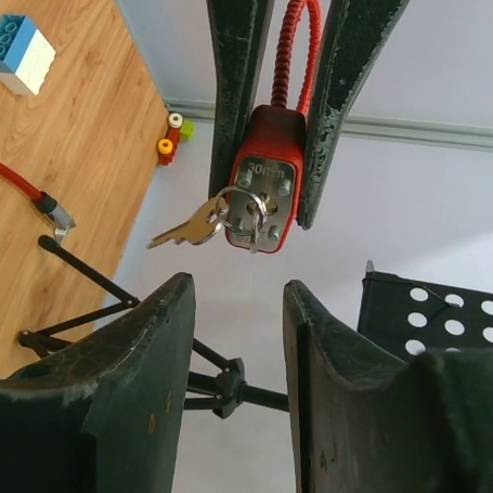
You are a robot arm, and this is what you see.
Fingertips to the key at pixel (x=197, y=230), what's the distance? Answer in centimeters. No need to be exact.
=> 3 centimeters.
